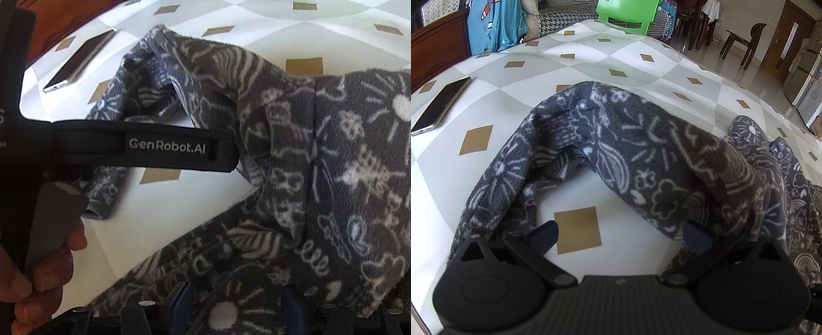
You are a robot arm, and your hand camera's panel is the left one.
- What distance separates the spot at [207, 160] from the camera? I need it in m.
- 0.131 metres
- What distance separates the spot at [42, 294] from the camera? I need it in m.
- 0.135 metres
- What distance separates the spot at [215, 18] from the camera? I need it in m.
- 0.475 metres
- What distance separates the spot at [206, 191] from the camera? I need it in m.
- 0.256 metres
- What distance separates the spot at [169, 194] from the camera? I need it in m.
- 0.267 metres
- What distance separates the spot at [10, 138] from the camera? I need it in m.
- 0.102 metres
